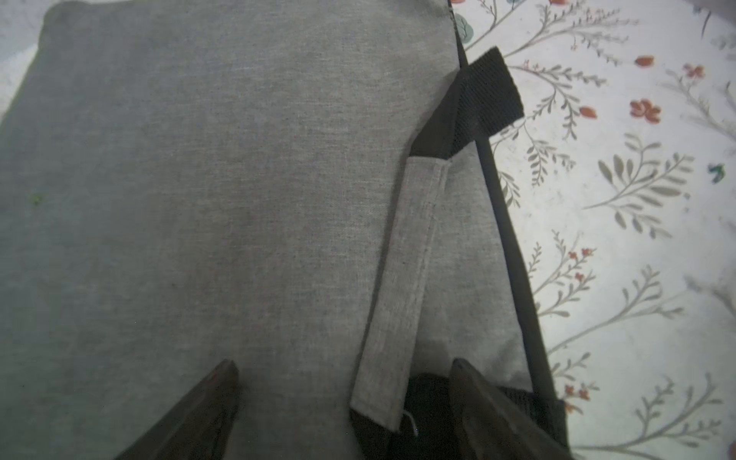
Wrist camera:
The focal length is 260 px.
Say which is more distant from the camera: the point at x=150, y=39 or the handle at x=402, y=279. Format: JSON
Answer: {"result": "point at x=150, y=39"}
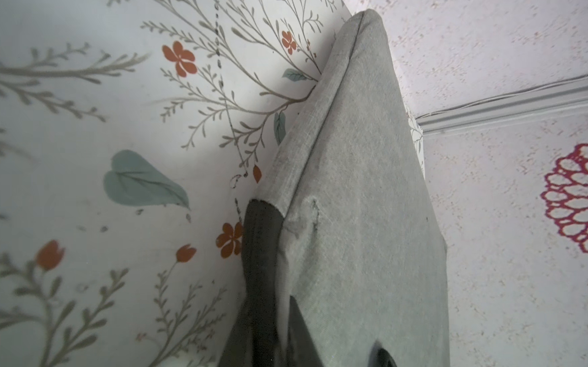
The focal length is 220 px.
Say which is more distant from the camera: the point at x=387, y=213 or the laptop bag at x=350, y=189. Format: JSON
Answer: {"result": "point at x=387, y=213"}
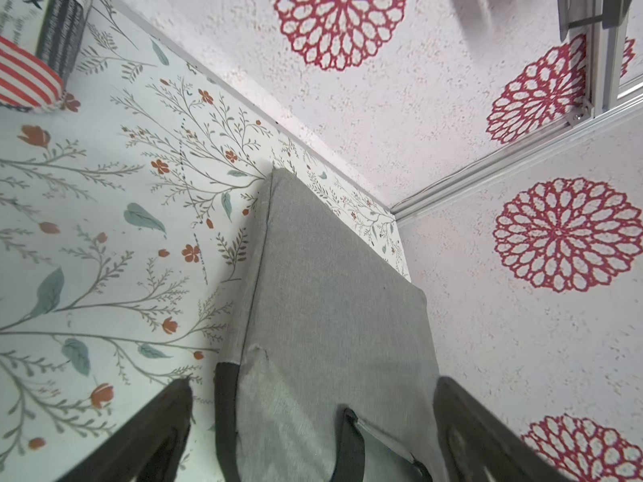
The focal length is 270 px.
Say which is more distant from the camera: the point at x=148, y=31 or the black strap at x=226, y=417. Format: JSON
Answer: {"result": "point at x=148, y=31"}
